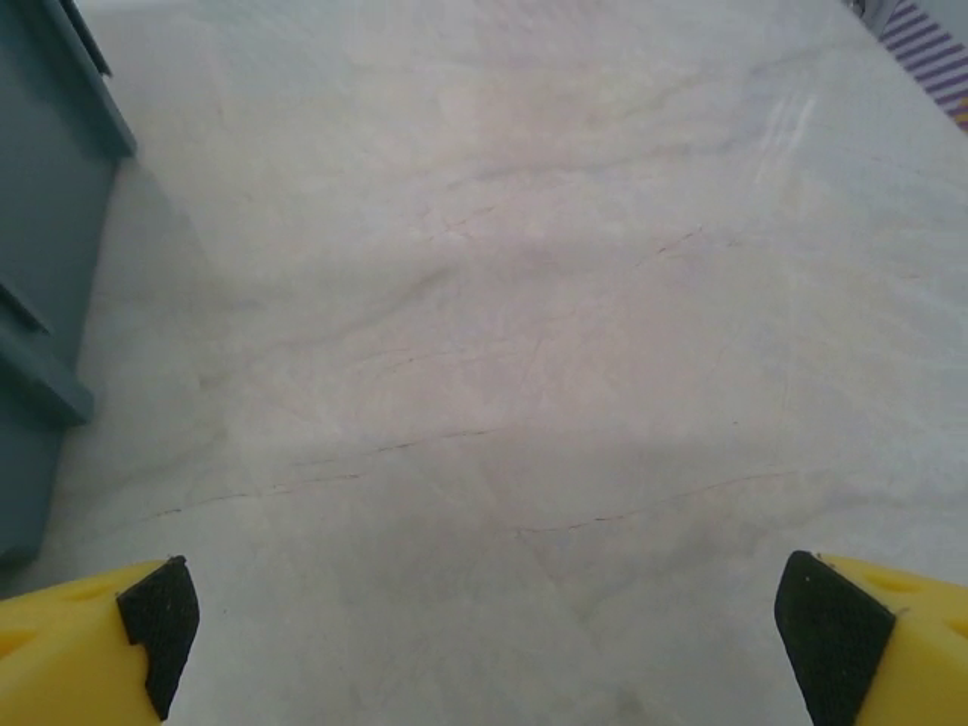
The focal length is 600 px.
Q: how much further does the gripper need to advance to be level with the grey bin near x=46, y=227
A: About 12.1 centimeters.
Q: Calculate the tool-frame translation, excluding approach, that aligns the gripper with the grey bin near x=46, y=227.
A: 14.1 centimeters to the left, 2.9 centimeters up.
